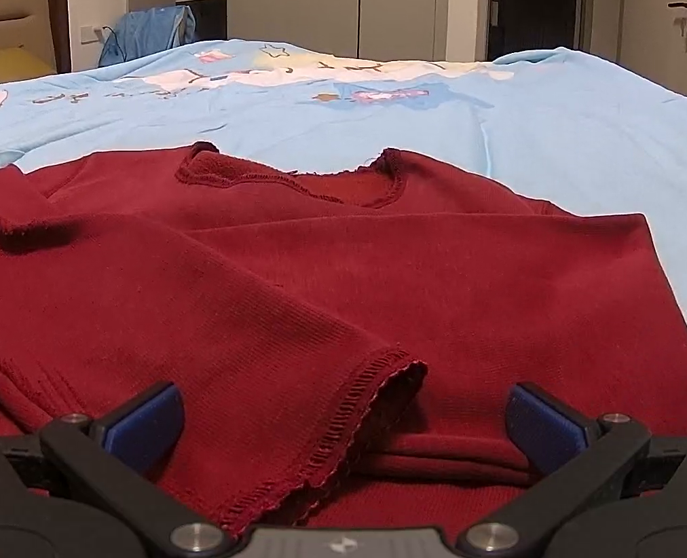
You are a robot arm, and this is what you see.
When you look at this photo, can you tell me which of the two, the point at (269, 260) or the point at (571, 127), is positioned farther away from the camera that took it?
The point at (571, 127)
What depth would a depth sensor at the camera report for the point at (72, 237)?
8.6 inches
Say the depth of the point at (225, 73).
47.6 inches
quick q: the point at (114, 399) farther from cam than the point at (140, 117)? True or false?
False
